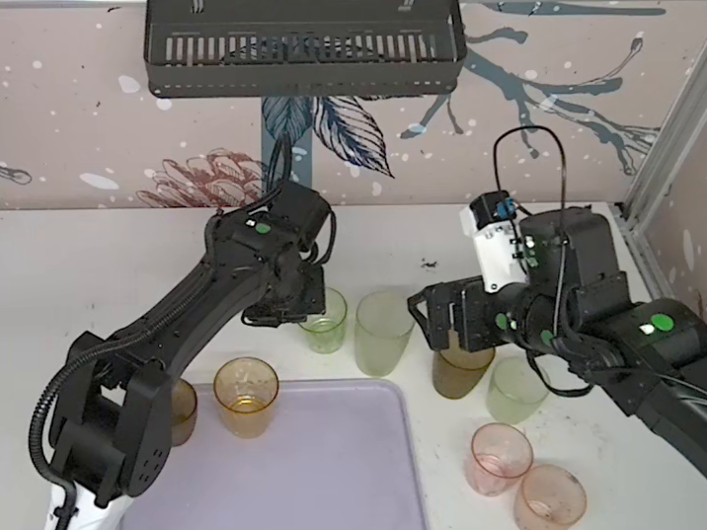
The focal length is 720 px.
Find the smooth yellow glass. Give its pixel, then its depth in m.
(246, 387), 0.981 m
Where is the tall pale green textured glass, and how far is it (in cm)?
(380, 332), 93.1 cm
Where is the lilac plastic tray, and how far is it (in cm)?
(282, 481), 91.7 cm
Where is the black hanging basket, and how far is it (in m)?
(356, 42), 1.077 m
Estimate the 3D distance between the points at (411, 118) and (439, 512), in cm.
60.2
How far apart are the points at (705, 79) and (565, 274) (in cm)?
67.8
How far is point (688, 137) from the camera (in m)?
1.120
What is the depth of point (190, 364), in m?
0.662
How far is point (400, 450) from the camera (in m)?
0.948
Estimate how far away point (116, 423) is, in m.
0.614
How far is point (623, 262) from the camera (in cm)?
117.2
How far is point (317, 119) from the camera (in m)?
1.146
